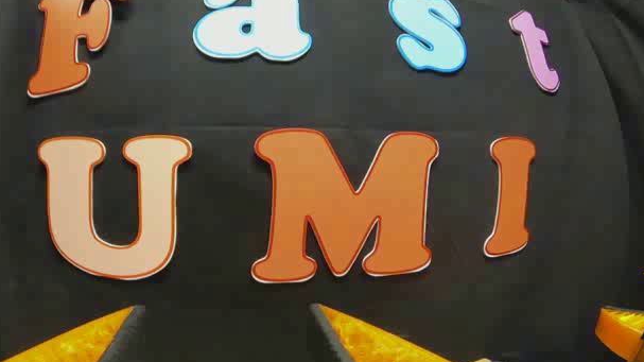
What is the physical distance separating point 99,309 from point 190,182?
0.37 meters

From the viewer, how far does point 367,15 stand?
2.175 feet

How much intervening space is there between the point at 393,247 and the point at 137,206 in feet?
1.62

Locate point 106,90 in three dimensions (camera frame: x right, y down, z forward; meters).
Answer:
(-0.405, -0.199, 0.532)

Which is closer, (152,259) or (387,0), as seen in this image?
(152,259)

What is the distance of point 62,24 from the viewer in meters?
0.49

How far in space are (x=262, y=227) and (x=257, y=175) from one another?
0.352 feet

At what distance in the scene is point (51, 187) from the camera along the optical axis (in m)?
0.50

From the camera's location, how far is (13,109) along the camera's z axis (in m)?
0.47

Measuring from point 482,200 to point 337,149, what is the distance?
36.5 cm

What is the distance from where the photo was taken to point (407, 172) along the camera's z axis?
2.118 feet

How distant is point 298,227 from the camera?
0.60 metres

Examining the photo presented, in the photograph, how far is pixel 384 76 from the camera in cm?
66.0

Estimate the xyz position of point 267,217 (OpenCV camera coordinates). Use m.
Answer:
(-0.096, 0.074, 0.601)

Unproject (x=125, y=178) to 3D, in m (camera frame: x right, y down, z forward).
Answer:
(-0.358, -0.001, 0.547)

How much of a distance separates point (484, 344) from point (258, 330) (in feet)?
2.07

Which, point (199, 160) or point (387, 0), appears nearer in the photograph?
point (199, 160)

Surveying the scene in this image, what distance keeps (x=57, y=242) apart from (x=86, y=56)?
0.44 metres

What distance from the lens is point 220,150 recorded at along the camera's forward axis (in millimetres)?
582

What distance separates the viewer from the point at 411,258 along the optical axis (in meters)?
0.66
